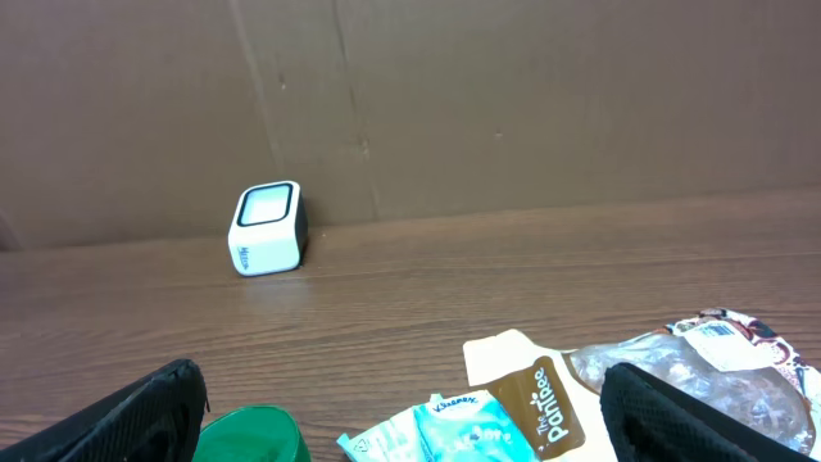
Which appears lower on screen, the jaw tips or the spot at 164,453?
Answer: The spot at 164,453 is lower in the 2D image.
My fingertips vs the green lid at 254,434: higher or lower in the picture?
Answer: In the picture, the fingertips appear higher than the green lid at 254,434.
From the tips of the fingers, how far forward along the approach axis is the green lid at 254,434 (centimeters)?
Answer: About 7.9 cm.
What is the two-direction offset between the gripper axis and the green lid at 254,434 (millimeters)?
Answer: The gripper should go 79 mm to the left and 115 mm down.
